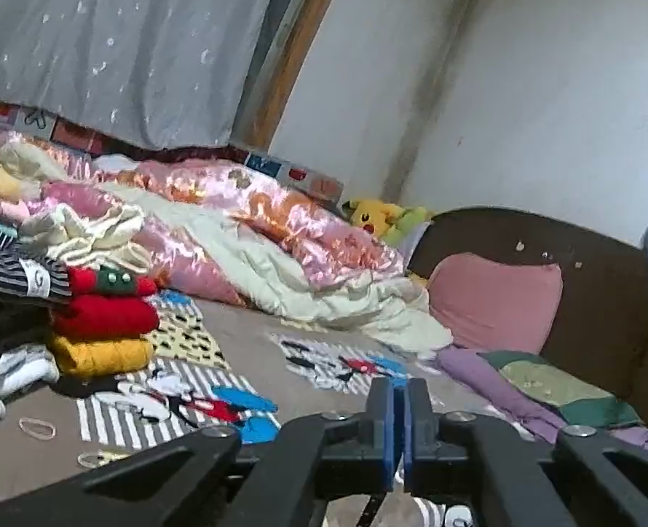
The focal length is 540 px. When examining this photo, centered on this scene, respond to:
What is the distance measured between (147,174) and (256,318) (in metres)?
0.617

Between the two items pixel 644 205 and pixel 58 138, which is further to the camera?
pixel 58 138

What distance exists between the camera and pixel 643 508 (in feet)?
0.198

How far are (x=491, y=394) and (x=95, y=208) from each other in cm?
115.7

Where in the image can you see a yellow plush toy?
(370,218)

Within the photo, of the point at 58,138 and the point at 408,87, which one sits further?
the point at 408,87

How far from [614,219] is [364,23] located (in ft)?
5.068

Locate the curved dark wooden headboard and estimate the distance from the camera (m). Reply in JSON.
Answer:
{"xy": [599, 292], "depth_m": 1.568}

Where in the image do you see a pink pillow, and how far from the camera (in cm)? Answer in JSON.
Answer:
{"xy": [497, 299], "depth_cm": 178.5}

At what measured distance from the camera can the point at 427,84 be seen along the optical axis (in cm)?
275.2

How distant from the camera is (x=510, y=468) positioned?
80mm

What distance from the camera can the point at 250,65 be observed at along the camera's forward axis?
88.15 inches

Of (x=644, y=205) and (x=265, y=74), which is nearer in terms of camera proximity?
(x=644, y=205)

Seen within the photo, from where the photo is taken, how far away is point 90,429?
636mm

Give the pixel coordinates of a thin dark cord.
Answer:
[366,514]

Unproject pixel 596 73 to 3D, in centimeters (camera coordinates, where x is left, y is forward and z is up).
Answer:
(-106.2, 187.1, 76.3)

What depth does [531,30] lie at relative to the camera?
2.231 meters

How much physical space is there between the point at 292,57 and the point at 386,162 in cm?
75.1

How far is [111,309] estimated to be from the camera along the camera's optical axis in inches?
30.90

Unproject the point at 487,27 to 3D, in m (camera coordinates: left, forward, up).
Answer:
(-0.804, 2.503, 1.212)

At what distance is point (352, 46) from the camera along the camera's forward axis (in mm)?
2517

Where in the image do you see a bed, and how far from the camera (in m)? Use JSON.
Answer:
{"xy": [264, 336], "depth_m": 1.278}
